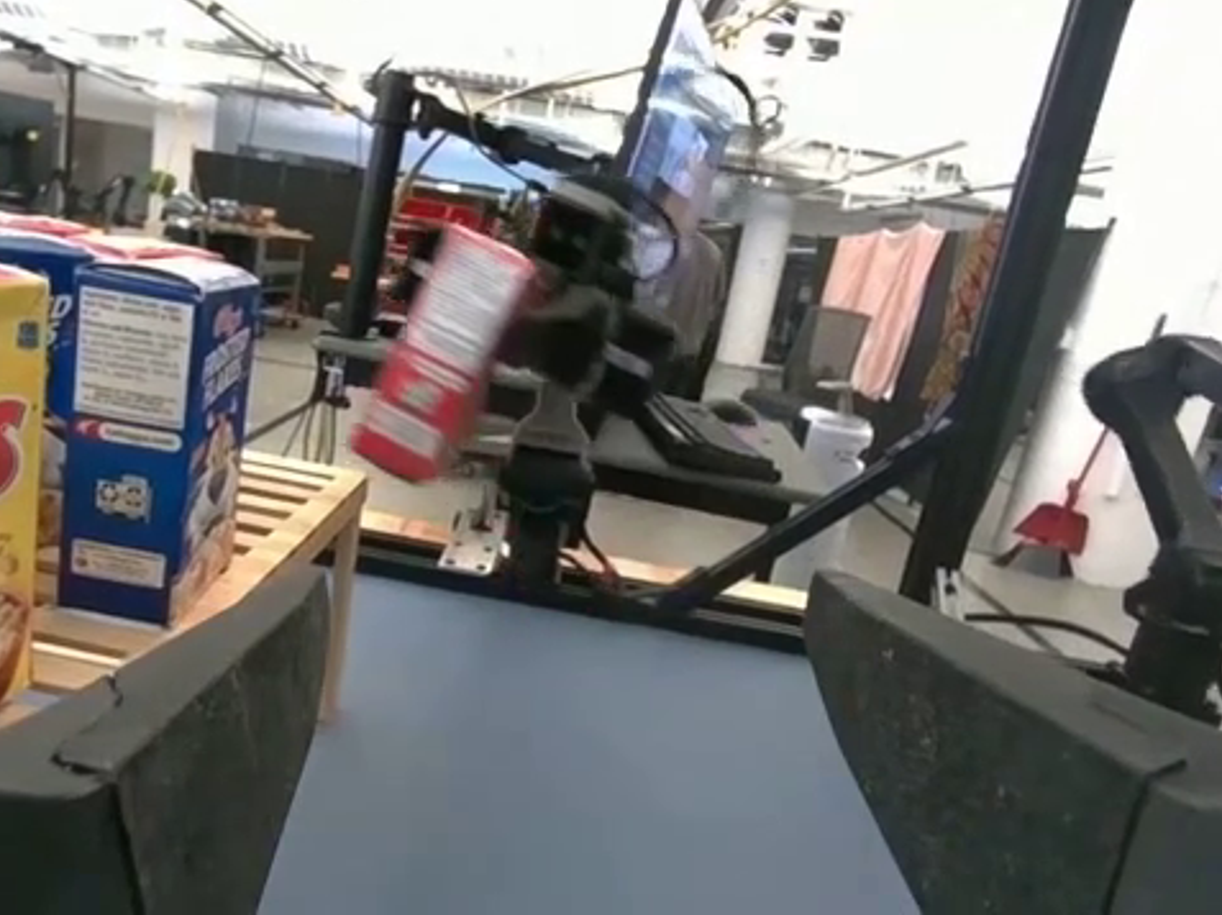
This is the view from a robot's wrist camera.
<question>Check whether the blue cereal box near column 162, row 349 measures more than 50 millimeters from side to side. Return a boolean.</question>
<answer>True</answer>
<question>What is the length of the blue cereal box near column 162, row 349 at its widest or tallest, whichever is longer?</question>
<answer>123 millimeters</answer>
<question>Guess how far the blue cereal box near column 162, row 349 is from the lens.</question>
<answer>266 millimeters</answer>
